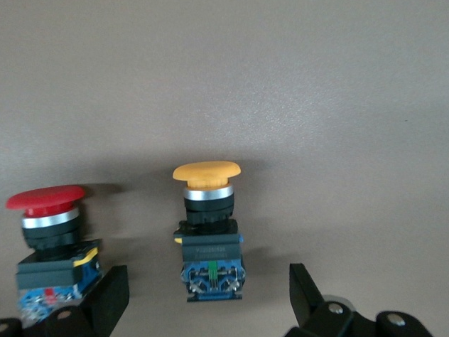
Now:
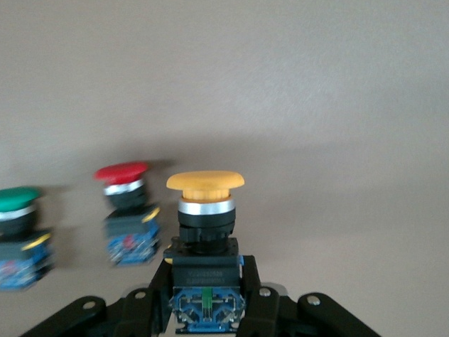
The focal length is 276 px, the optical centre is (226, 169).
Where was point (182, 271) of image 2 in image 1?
moved
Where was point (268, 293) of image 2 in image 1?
on the gripper
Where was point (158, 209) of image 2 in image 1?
[97, 250]
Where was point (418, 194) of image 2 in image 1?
[433, 237]
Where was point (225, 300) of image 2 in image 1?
moved
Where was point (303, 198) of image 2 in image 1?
[290, 239]
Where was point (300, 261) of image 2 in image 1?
[285, 321]
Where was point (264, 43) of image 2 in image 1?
[243, 42]
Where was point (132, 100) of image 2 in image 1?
[71, 106]
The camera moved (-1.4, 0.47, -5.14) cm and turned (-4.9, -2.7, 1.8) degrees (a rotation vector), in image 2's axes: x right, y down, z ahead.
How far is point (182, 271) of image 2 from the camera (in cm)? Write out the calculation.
Match in image 1: it moved, so can't triangulate
Estimated depth ≈ 13.3 cm
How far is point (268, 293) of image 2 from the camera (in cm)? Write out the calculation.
Match in image 1: it moves with the camera, so can't triangulate
Estimated depth ≈ 11.4 cm
